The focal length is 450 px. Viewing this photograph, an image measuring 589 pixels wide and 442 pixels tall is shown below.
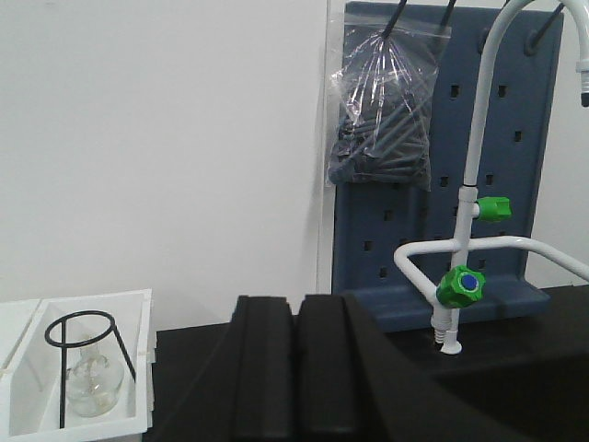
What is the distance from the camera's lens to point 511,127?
82.6 cm

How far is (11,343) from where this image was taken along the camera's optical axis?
0.58 m

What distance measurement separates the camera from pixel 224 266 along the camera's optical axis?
2.644ft

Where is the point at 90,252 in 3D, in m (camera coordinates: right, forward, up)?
(-0.334, 0.742, -0.071)

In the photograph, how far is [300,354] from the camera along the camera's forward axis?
0.303 ft

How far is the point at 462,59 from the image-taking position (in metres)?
0.76

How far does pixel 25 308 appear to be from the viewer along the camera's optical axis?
0.68 metres

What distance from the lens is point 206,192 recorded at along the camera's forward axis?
0.76 meters

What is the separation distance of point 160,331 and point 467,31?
2.395 ft

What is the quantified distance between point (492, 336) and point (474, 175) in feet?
1.04

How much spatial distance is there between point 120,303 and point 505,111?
0.73 m

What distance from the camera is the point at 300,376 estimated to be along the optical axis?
0.09 m

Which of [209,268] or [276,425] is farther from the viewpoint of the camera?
[209,268]

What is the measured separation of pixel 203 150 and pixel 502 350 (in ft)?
1.97

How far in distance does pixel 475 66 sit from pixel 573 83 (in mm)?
225

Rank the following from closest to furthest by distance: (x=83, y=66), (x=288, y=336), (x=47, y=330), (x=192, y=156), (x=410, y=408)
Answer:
(x=410, y=408) < (x=288, y=336) < (x=47, y=330) < (x=83, y=66) < (x=192, y=156)

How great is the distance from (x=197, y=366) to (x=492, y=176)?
0.62m

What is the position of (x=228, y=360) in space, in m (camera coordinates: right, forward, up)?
(-0.013, 0.089, -0.029)

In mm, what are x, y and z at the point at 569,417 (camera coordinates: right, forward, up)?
(476, 804, -365)

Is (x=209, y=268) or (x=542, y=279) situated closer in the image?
(x=209, y=268)

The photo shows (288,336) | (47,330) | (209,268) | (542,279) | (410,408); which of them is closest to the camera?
(410,408)

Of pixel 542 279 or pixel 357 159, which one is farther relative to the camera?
pixel 542 279

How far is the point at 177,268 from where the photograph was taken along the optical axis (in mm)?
785
